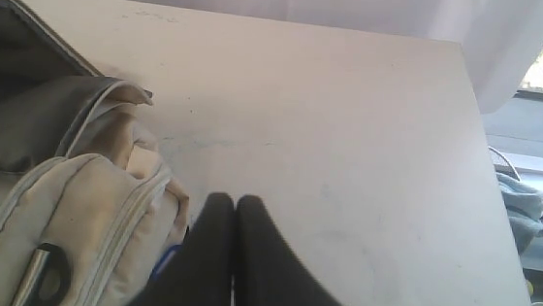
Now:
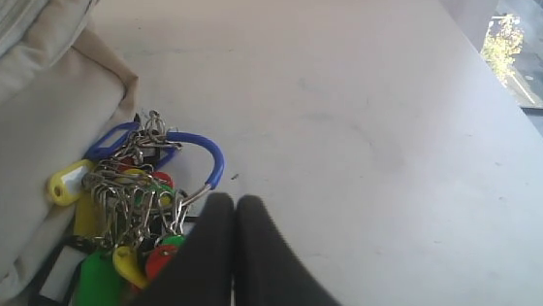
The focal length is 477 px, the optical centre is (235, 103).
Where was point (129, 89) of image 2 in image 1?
[182, 206]
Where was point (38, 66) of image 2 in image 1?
[123, 294]
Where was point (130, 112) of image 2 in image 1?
[182, 230]
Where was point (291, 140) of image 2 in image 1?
[309, 262]
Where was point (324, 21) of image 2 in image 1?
[356, 108]
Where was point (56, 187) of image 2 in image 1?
out of view
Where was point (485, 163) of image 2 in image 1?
[465, 301]
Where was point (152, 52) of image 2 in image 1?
[202, 146]
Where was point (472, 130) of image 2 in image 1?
[464, 261]
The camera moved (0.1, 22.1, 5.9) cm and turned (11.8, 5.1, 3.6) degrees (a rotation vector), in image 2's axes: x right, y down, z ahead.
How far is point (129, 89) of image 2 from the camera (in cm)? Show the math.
Match in image 1: (182, 206)
Lens distortion: small
With the camera's turn undone = (182, 206) rotated by (-11.8, -5.1, -3.6) degrees = (143, 322)
Parallax in y = 322 - 89 = 233 px
Pixels from centre = 322 - 103 = 219 px
Depth = (focal length × move down - pixels from centre × move ahead) / parallax = (477 × 22.1 - 219 × 5.9) / 233 = (10541.7 - 1292.1) / 233 = 9249.6 / 233 = 39.7 cm
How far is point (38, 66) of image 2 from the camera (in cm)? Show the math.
Match in image 1: (123, 294)
Lens distortion: small
With the camera's turn undone = (123, 294) rotated by (-11.8, -5.1, -3.6) degrees = (78, 437)
Parallax in y = 437 - 66 = 371 px
Pixels from centre = 437 - 103 = 334 px
Depth = (focal length × move down - pixels from centre × move ahead) / parallax = (477 × 22.1 - 334 × 5.9) / 371 = (10541.7 - 1970.6) / 371 = 8571.1 / 371 = 23.1 cm
